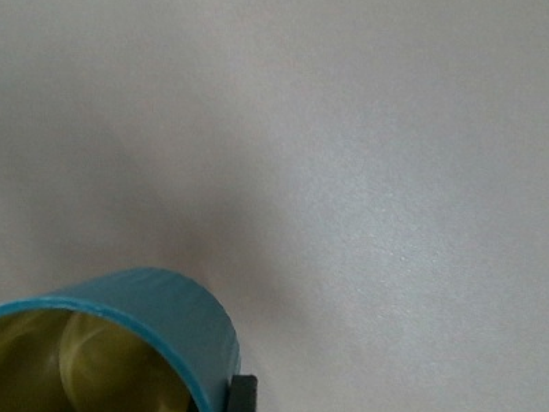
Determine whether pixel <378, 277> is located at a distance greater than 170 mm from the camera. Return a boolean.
true
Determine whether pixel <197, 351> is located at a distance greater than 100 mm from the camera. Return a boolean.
true
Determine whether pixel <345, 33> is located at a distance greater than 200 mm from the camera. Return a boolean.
true
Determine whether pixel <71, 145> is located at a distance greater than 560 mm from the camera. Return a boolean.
false
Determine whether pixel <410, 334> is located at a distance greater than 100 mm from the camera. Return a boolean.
true
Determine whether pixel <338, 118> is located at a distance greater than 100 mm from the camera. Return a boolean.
true
